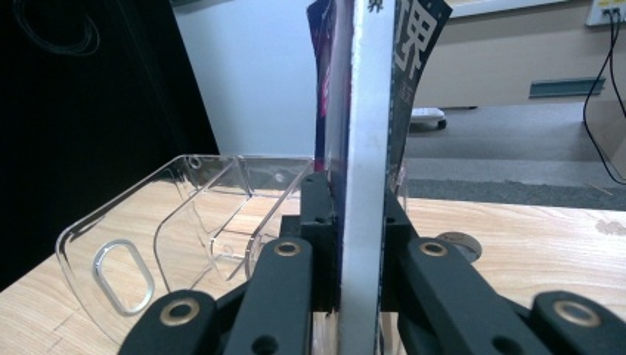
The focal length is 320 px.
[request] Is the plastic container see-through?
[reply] Yes, the container is clear and you can see the wooden surface through it.
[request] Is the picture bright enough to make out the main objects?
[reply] Yes, the lighting is good enough to see the main objects, though the left side is very dark.
[request] In terms of depth, which comes first from the camera: the counter @ <517, 230> or the spot at pixel <203, 61>?
[reply] the counter @ <517, 230>
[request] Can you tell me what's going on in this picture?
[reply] A black gripper holds what looks like a book or magazine upright, seen from its edge, above a light wooden surface with a clear plastic container on it.
[request] Does the spot at pixel <73, 209> lie farther from the camera than the spot at pixel <281, 93>? Answer yes or no.
[reply] no
